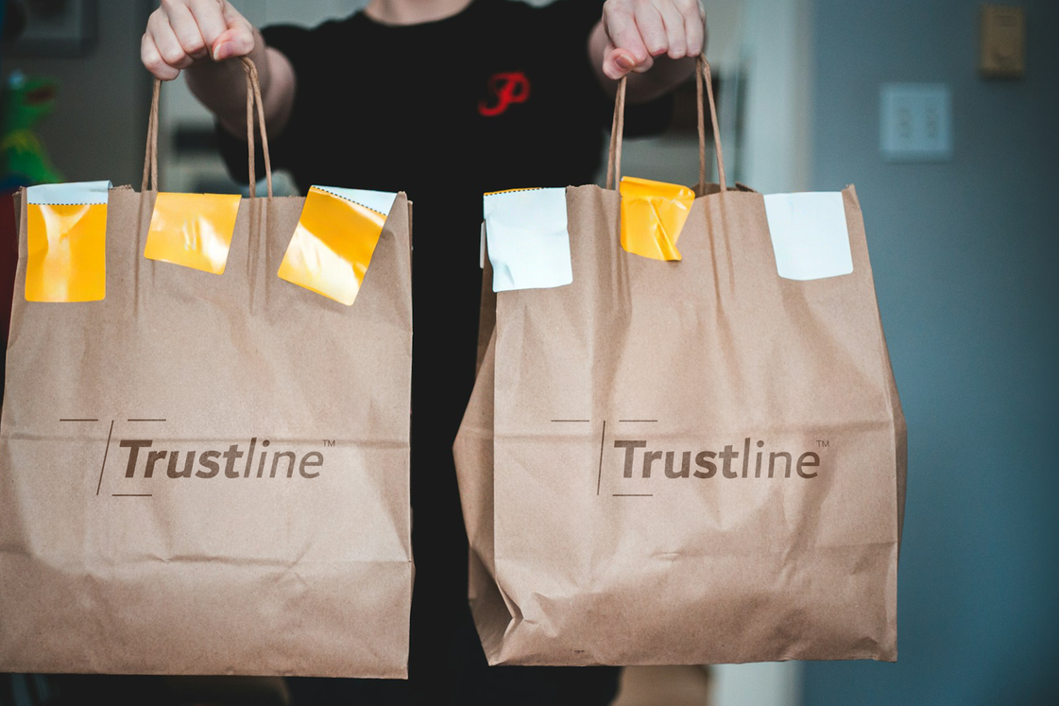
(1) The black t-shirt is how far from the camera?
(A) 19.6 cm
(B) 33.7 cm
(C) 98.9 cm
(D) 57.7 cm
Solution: (C)
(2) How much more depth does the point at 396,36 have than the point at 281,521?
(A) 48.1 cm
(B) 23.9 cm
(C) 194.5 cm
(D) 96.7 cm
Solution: (B)
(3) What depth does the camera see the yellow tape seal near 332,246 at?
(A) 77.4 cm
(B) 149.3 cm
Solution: (A)
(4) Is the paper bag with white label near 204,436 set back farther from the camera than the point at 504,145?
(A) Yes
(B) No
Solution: (B)
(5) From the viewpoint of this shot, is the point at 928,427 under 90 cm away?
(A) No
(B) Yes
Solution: (A)
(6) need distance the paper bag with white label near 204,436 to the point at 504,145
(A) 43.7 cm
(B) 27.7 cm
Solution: (A)
